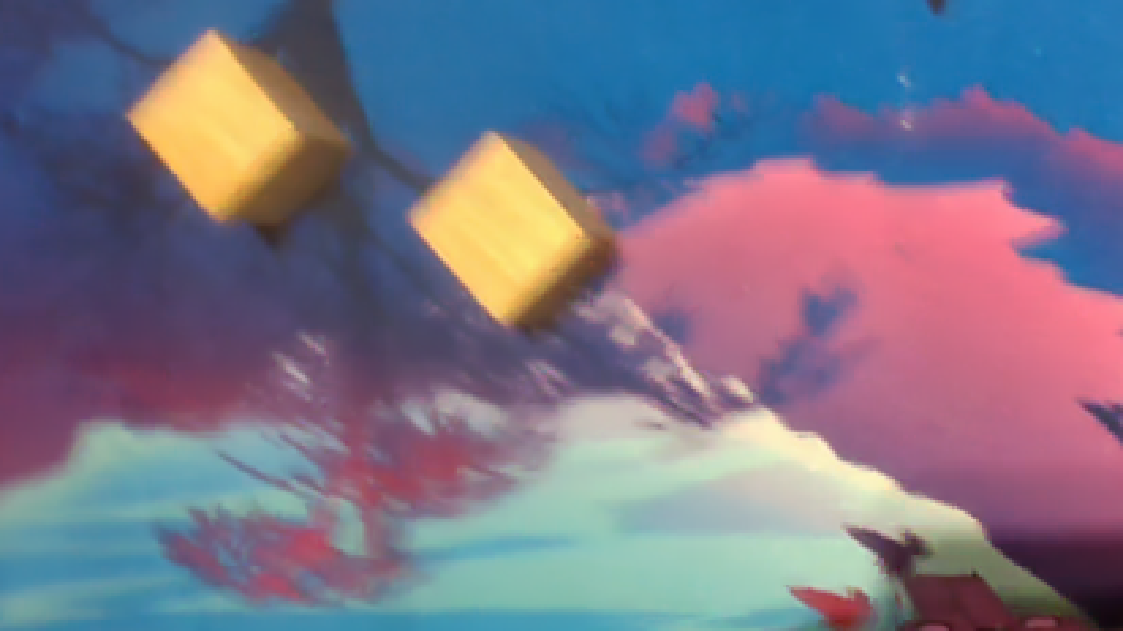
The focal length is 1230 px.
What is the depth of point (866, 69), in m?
0.29
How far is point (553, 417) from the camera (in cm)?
30.7
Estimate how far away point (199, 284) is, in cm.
32.1
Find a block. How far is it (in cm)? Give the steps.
Pixel: (227, 121)
Edges: (175, 65), (304, 205)
Size in pixels = sqrt((304 - 175)**2 + (205 - 65)**2) = 190 px
Actual size ~ 4.4 cm
Distance = focal length * actual size / size in pixels = 1230 * 4.4 / 190 = 28.5 cm
